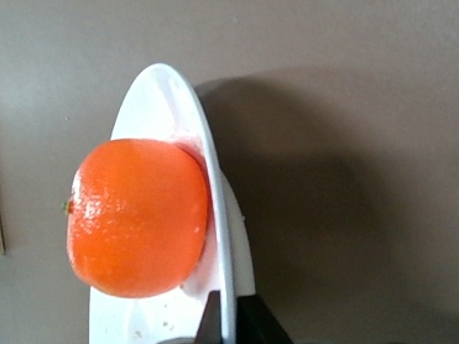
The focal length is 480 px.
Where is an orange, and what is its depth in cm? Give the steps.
Pixel: (139, 206)
Opposite edges: (133, 297), (142, 140)
Span in the image = √((142 − 133)² + (297 − 140)²) = 157 px
True span ≈ 6.5 cm
Depth = focal length × true span / span in the image = 480 × 6.5 / 157 = 19.9 cm
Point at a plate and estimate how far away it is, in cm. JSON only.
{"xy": [161, 108], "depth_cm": 23.2}
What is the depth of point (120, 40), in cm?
30.9
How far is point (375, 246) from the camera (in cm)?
19.0
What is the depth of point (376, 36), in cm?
17.7
